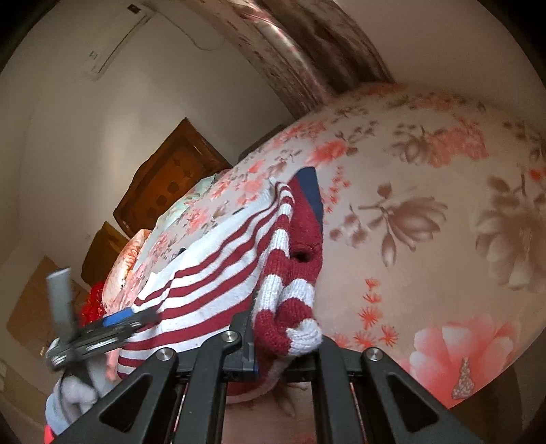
What's the distance from my viewpoint to the spot at 127,214? -> About 1.99 metres.
What's the camera's distance to the bedspread at 443,205? -> It's roughly 0.11 metres from the lens.
Now determine: the spot at 420,165 or the spot at 95,207, which is farther from the camera? -> That's the spot at 95,207.
So how far away from us is the spot at 106,145 in this picture? -> Roughly 1.58 metres.
How far does the camera sit from the spot at 234,168? -> It's roughly 0.56 metres from the lens.
Quick one: depth of the spot at 119,118? -> It's 1.44 metres away.
How far is the spot at 119,118 from the bedspread at 443,205? -> Looks like 2.38 metres.
Estimate how far from the lens the spot at 233,135 is. -> 1.67 metres from the camera.
